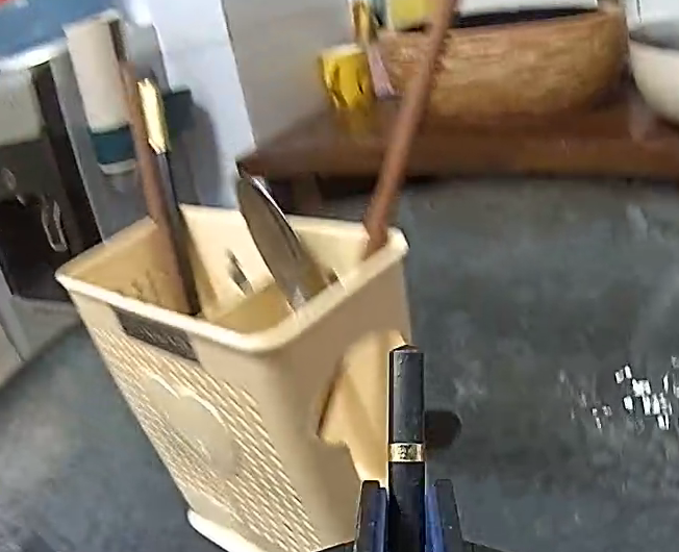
<question>between the surface at (280, 532) and the surface at (512, 428) which is further from camera
Tell me briefly.</question>
<answer>I think the surface at (512, 428).</answer>
<question>between the surface at (89, 485) and the surface at (313, 178) which is further from camera
Tell me briefly.</question>
<answer>I think the surface at (313, 178).</answer>
<question>between the surface at (162, 277) and the surface at (56, 506) which is further from camera
Tell me briefly.</question>
<answer>I think the surface at (56, 506).</answer>
<question>Judging from the image, how far is the surface at (56, 506) from the surface at (89, 485)? Roughly is fine. Tell me briefly.</question>
<answer>Looks like 1 inch.</answer>
<question>What's the camera's distance to the surface at (520, 386)? Roughly is fine. Tell me briefly.</question>
<answer>It's about 15 inches away.</answer>
<question>Taking depth into account, what's the distance between the surface at (512, 428) and the surface at (162, 277)? Roughly is fine. Tell me briefly.</question>
<answer>My estimate is 8 inches.</answer>
